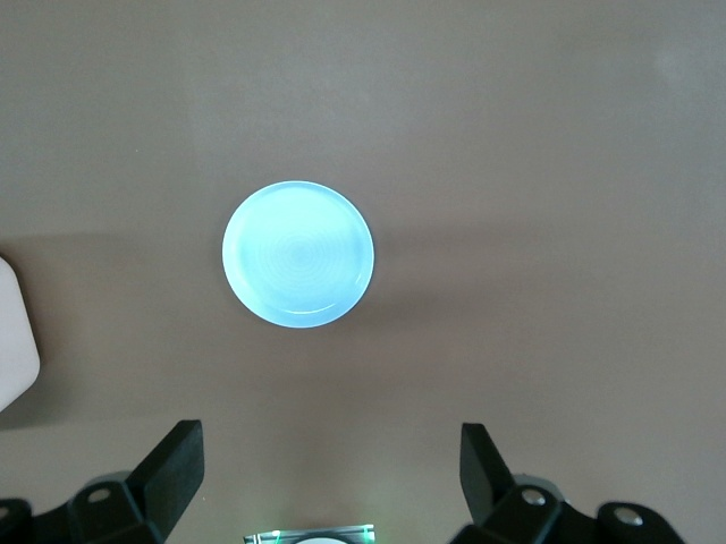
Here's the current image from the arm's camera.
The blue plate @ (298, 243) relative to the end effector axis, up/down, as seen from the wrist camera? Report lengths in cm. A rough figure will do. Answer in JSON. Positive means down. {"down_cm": -5}
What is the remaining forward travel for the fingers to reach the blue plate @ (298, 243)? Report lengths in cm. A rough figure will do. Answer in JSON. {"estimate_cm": 39}
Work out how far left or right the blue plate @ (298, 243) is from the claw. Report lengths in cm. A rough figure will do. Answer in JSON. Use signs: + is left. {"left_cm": 7}
